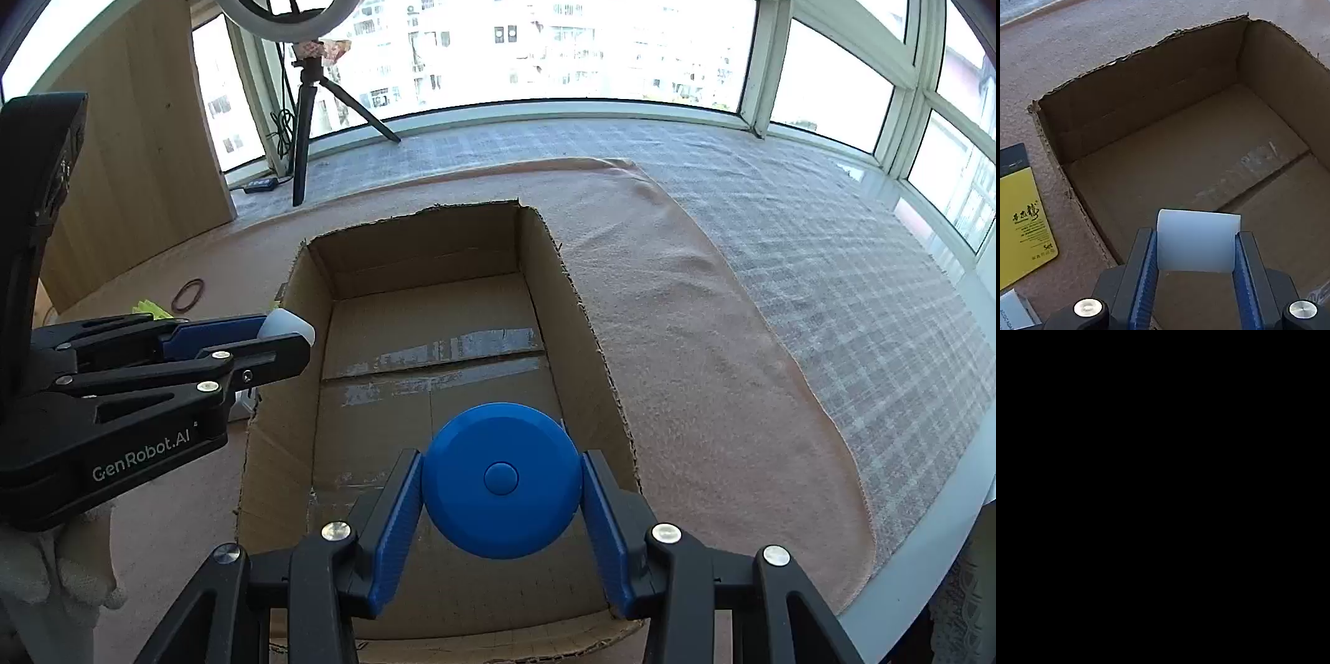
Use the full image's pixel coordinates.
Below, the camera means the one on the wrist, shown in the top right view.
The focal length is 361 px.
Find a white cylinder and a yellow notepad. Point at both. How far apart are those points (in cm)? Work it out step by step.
White cylinder: pixel (1196, 240), depth ~ 11.8 cm
Yellow notepad: pixel (1010, 217), depth ~ 20.6 cm
Gap in the image plane ~ 12.0 cm
Depth gap = 20.6 - 11.8 = 8.8 cm
Distance = sqrt(gap in the image plane**2 + depth gap**2) = sqrt(12.0**2 + 8.8**2) = 14.9 cm
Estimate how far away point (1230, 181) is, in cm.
23.3
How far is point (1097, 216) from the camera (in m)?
0.209
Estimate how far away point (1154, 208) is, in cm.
21.7
